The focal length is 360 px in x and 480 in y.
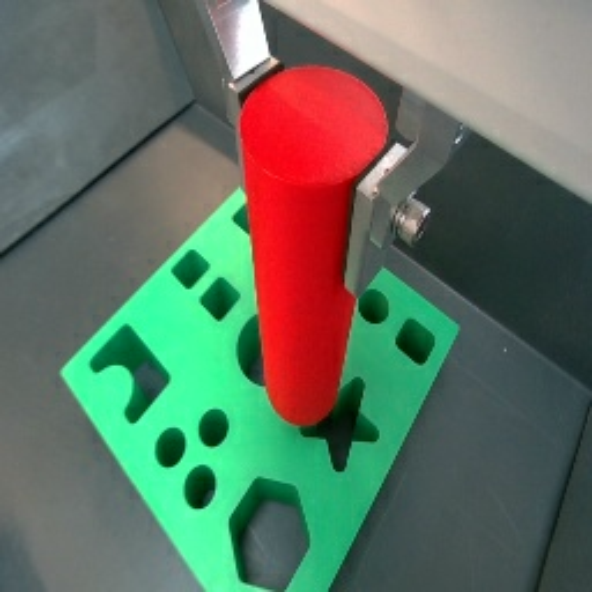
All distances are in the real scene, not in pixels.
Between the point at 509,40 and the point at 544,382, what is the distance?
0.338m

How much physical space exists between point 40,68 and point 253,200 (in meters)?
0.435

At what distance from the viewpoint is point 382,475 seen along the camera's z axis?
0.798 ft

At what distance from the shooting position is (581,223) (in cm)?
27.0

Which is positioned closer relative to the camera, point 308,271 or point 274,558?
point 308,271

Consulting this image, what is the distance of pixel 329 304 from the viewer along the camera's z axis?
14.9 cm

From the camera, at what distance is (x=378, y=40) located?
77 mm

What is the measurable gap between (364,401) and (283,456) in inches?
2.63

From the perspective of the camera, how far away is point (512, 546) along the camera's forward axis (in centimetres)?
26.6

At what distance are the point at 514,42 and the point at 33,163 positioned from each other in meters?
0.492

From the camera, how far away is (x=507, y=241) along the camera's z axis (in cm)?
31.1

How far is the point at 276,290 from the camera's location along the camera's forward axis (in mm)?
147

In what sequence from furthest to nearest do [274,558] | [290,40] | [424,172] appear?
[290,40] > [274,558] > [424,172]

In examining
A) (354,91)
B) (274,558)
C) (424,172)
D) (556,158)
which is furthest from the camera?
(274,558)

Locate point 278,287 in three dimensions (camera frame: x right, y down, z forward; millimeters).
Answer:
(-4, -2, 145)

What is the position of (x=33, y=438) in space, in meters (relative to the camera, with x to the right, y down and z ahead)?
(-0.221, 0.092, 0.309)

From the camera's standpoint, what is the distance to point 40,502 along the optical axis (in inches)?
11.26

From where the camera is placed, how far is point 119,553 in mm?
269

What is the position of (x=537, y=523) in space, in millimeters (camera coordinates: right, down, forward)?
(189, 131, 273)

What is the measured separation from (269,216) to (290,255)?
0.55 inches

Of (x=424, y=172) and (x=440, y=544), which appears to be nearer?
(x=424, y=172)

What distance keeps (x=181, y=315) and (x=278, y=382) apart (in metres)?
0.138

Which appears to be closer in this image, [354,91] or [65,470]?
[354,91]
